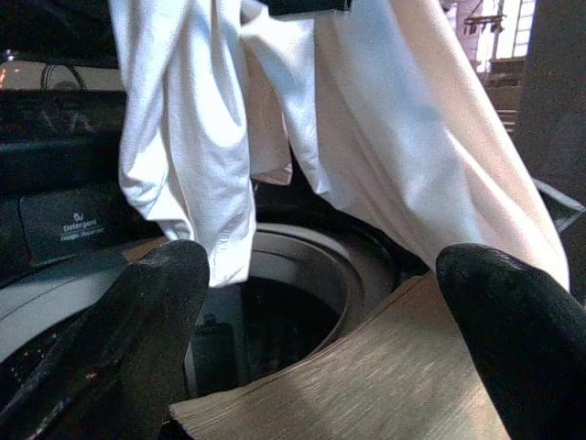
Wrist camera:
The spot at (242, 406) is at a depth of 17.1 centimeters.
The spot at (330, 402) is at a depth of 16.1 centimeters.
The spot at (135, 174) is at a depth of 21.6 centimeters.
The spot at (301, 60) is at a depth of 20.0 centimeters.
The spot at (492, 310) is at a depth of 7.8 centimeters.
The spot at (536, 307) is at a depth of 6.7 centimeters.
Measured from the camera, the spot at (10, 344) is 39.5 centimeters away.
